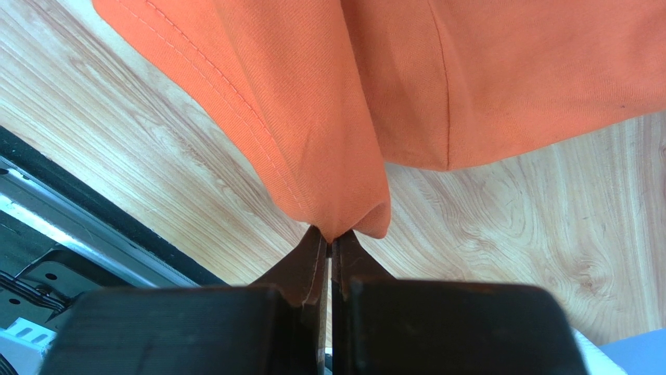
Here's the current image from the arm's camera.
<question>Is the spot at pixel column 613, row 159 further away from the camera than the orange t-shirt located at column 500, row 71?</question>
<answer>yes</answer>
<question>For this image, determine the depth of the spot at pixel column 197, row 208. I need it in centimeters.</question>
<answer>19 centimeters</answer>
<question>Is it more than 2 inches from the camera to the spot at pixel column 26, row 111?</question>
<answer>yes</answer>
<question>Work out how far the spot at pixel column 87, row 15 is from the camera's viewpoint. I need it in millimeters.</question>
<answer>127 millimeters</answer>
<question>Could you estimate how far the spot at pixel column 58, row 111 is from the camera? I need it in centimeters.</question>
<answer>15 centimeters</answer>
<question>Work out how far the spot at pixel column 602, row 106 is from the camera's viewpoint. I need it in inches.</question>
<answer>6 inches</answer>
